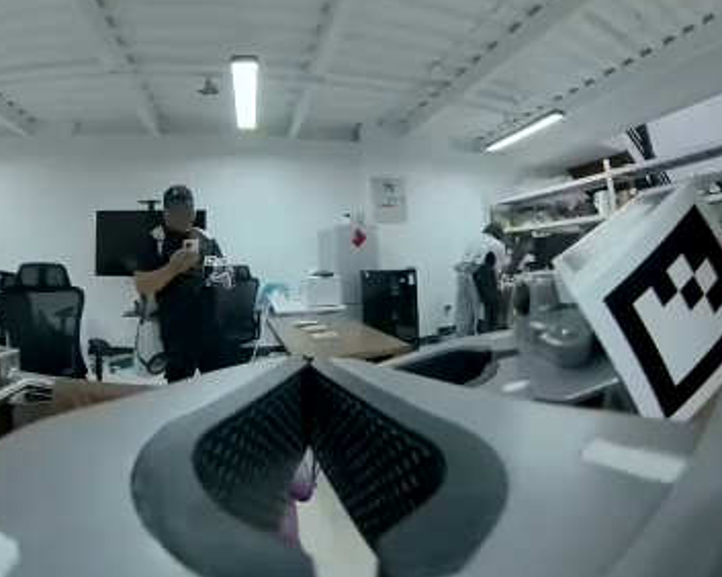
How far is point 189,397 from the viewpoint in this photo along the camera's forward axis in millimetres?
82

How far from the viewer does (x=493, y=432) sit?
0.251ft

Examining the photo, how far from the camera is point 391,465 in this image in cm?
8.3

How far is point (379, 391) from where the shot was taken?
0.302ft

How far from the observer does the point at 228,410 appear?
0.079 metres

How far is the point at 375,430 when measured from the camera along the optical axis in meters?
0.087

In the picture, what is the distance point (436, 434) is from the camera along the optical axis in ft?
0.248

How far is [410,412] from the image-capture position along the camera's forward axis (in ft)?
0.273

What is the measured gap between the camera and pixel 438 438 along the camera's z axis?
0.244ft
